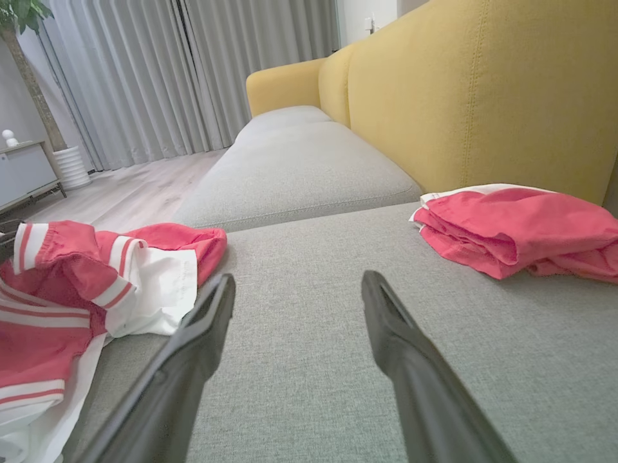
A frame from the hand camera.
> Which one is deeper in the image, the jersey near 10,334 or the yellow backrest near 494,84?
I'd go with the yellow backrest.
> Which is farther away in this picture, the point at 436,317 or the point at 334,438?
the point at 436,317
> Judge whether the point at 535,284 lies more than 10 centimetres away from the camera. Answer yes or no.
Yes.
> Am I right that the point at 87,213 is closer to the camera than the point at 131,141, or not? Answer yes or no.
Yes.
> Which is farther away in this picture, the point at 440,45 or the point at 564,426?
The point at 440,45 is the more distant one.
